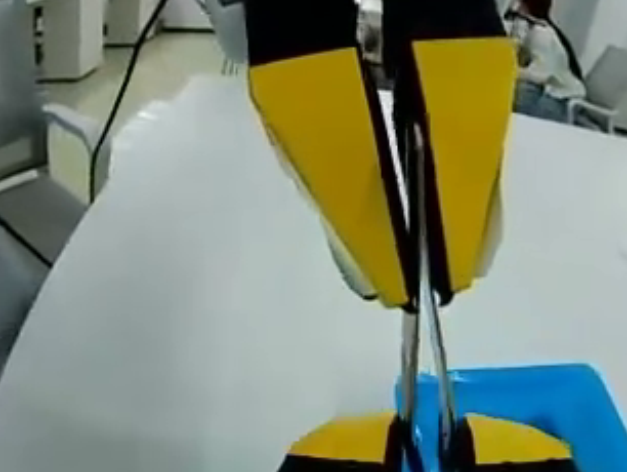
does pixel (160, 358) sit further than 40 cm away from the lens no
